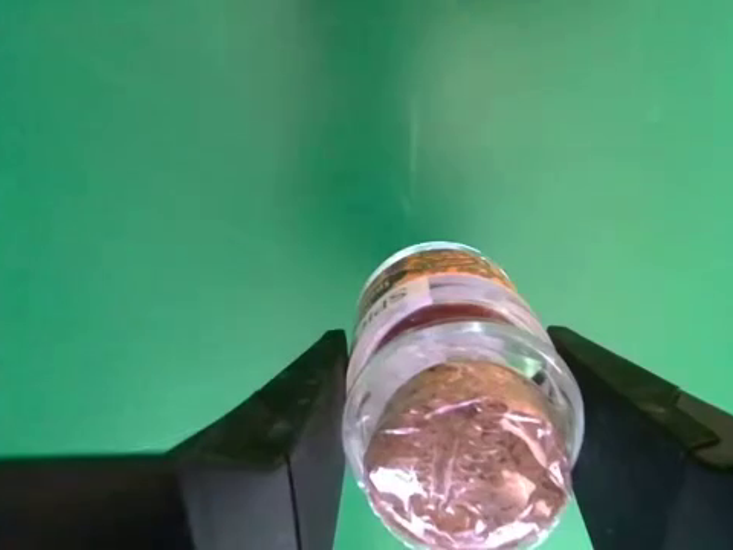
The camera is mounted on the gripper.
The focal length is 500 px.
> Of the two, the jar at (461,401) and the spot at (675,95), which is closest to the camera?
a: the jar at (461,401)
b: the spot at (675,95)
a: the jar at (461,401)
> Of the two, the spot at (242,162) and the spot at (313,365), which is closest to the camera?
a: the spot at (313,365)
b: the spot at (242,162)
a: the spot at (313,365)
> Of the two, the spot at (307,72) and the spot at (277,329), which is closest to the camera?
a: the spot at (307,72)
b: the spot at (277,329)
a: the spot at (307,72)
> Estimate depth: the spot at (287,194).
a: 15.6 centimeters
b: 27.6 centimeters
a: 15.6 centimeters
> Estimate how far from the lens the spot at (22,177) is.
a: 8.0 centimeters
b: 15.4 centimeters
b: 15.4 centimeters
